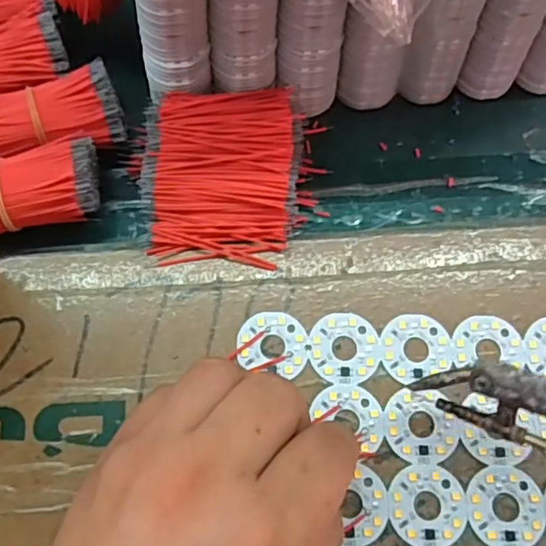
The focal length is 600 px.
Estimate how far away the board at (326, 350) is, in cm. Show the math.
Endpoints: (345, 313), (345, 384)
True size ≈ 3.0 cm
Size in pixels = 384 - 313 = 71 px
Depth = focal length · true size / size in pixels = 600 · 3.0 / 71 = 25.4 cm
